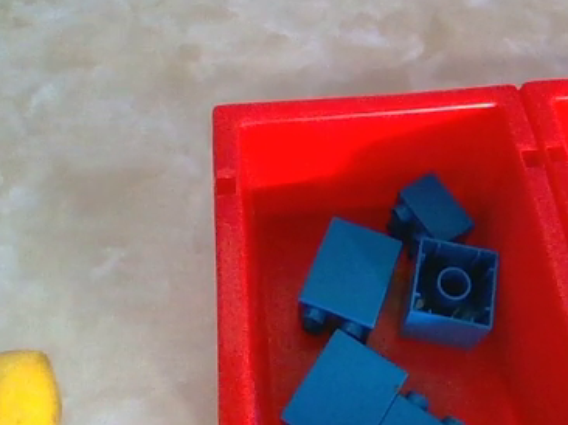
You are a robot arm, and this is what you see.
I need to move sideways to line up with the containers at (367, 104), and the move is 0.2cm right.
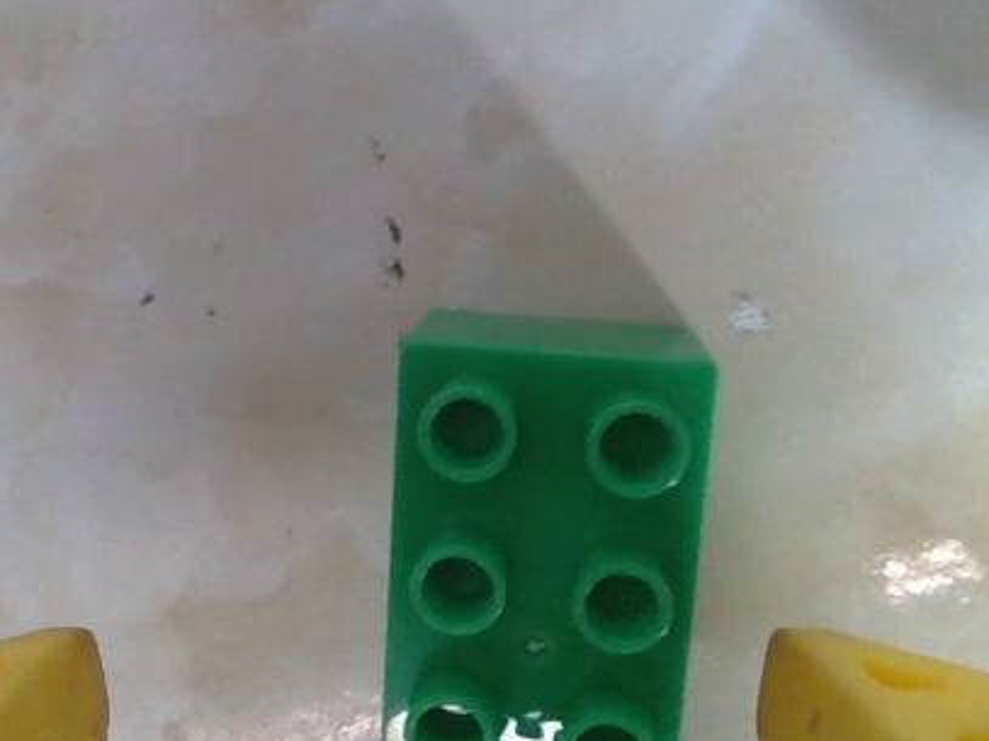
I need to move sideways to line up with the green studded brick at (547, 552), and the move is 1.1cm right.
